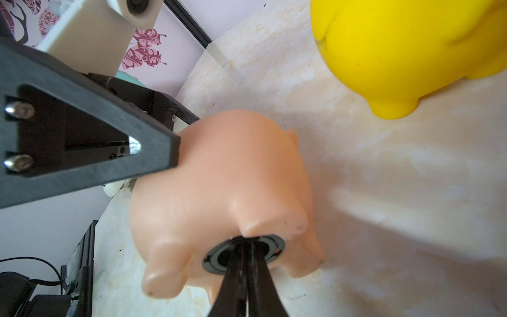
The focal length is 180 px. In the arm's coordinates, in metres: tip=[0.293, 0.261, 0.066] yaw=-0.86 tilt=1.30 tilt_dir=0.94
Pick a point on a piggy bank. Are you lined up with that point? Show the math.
Piggy bank: pixel (397, 49)
Spot straight below the gripper: (248, 254)
Error right in the picture: about 0.103 m
Error up in the picture: about 0.067 m
Picture right, in the arm's axes = (cos(yaw), sin(yaw)) = (cos(-0.86), sin(-0.86)) = (0.652, -0.758)
Picture up, in the arm's axes = (-sin(yaw), cos(yaw)) = (0.758, 0.652)
Move = error right * picture right + error up * picture up = 0.103 * (0.652, -0.758) + 0.067 * (0.758, 0.652) = (0.118, -0.034) m
Target = tip + move = (0.293, 0.261) + (0.118, -0.034) = (0.411, 0.227) m
Length of the move = sqrt(0.118^2 + (-0.034)^2) = 0.123 m
Lined up (within 0.02 m)? 0.123 >= 0.02, so no
